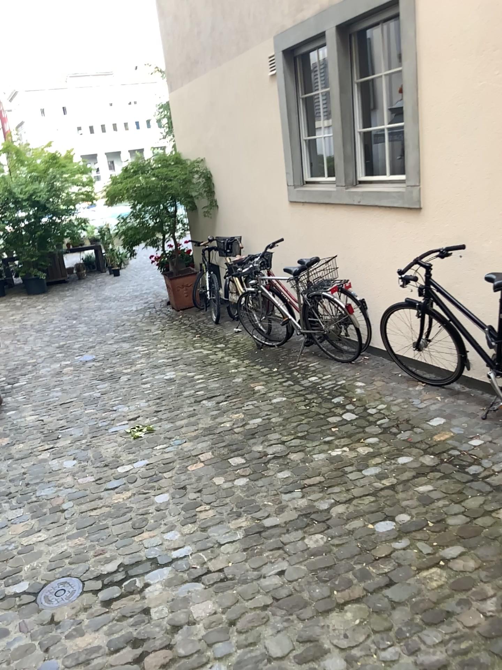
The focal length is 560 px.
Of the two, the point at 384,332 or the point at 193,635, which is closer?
the point at 193,635

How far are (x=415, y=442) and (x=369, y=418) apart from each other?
488 millimetres

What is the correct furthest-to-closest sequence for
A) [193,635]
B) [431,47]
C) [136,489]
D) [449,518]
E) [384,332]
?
[384,332]
[431,47]
[136,489]
[449,518]
[193,635]

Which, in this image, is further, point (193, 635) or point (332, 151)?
point (332, 151)

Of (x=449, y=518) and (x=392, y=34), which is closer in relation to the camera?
(x=449, y=518)

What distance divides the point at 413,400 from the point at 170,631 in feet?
8.02

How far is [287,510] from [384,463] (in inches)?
27.1

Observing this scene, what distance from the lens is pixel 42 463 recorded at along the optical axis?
3.75 m

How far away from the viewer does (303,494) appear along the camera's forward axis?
2.91 metres

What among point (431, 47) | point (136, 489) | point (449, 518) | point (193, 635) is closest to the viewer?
point (193, 635)

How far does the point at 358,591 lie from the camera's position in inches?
84.6

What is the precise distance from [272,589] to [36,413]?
10.3ft

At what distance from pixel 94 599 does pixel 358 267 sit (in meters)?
3.47

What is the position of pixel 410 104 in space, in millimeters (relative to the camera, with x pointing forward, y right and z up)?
(3842, 1110, 1539)

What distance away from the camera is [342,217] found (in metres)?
4.94

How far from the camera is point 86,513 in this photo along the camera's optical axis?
3016 mm

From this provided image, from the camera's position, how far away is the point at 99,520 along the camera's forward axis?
2.92 meters

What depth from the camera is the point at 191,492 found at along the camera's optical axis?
3100mm

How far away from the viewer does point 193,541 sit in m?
2.62

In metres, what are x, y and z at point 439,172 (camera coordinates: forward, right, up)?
(3.75, 1.28, 1.04)

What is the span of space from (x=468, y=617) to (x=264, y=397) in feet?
8.53

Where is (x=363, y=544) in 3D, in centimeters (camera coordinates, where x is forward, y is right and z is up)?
(243, 50, -94)

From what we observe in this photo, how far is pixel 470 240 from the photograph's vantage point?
144 inches
